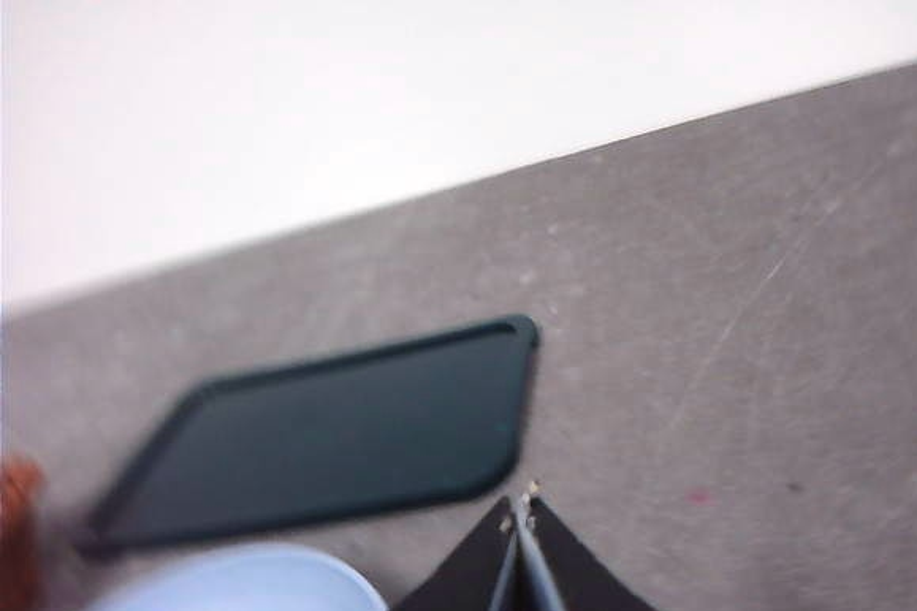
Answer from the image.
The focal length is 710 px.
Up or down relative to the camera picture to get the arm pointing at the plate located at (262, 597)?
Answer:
down
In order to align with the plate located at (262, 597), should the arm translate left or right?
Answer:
left
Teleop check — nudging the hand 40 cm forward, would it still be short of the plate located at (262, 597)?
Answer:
no
